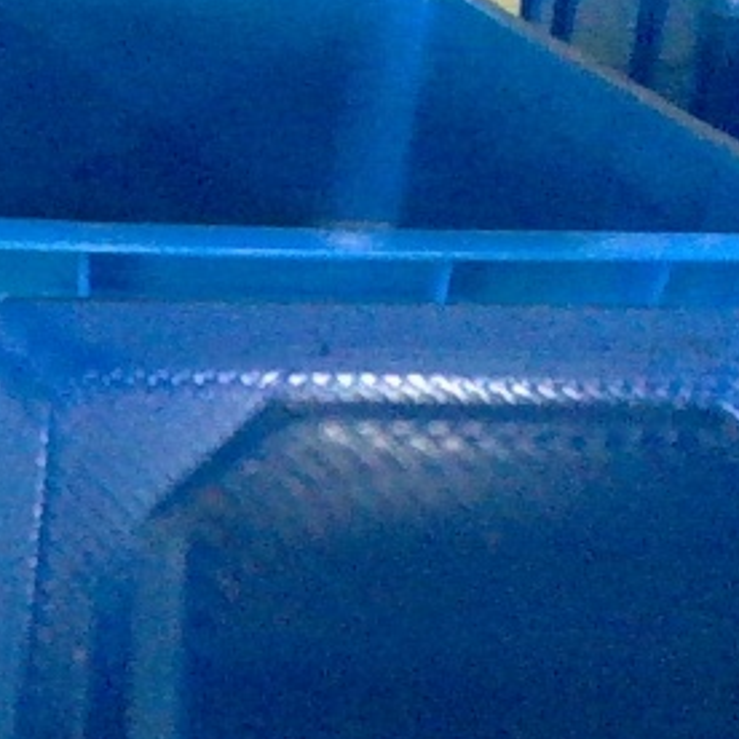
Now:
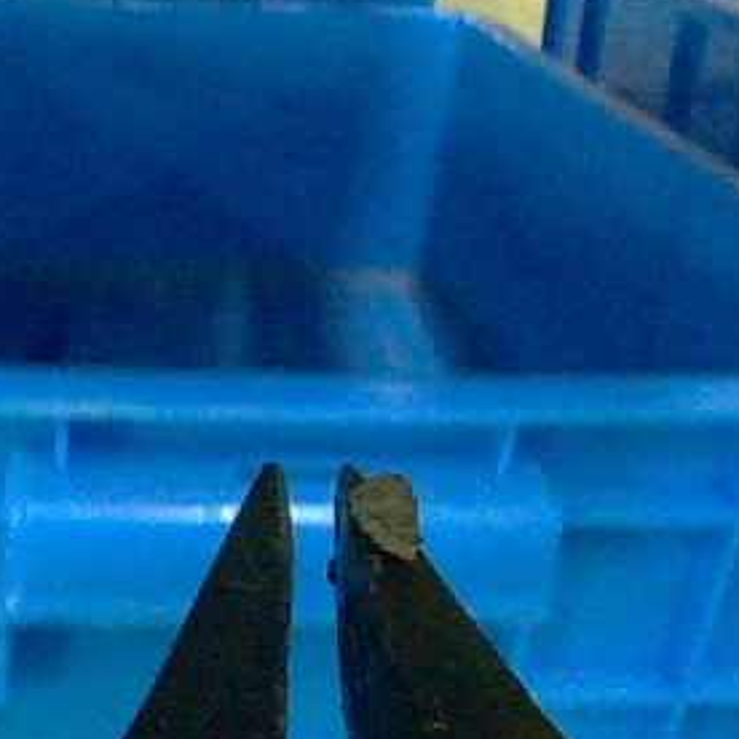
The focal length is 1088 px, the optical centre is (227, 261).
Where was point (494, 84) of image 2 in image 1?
[463, 41]
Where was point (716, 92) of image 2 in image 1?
[675, 53]
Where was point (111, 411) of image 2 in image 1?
[126, 249]
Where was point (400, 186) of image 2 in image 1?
[380, 141]
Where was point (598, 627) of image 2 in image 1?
hidden
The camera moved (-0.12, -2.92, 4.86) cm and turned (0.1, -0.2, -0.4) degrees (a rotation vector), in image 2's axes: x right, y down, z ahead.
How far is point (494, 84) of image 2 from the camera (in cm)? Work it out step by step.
In image 1: (463, 41)
Lens distortion: small
Without the rotation = (463, 41) rotated by (-0.1, 0.2, 0.4) degrees = (468, 44)
Disparity in y = 44 - 84 = -40 px
Pixels from centre = 44 - 261 = -217 px
Depth = (focal length × move down - pixels from centre × move ahead) / disparity = (1088 × (-2.92) - (-217) × 4.86) / (-40) = (-3176.96 - (-1054.62)) / (-40) = -2122.34 / (-40) = 53.1 cm
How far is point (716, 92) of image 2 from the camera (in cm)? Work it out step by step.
In image 1: (675, 53)
Lens distortion: small
Without the rotation = (675, 53) rotated by (-0.1, 0.2, 0.4) degrees = (681, 58)
Disparity in x = 681 - 716 = -35 px
Pixels from centre = 681 - 227 = 454 px
Depth = (focal length × move right - pixels from centre × move ahead) / disparity = (1088 × (-0.12) - 454 × 4.86) / (-35) = (-130.56 - 2206.44) / (-35) = -2337 / (-35) = 66.8 cm
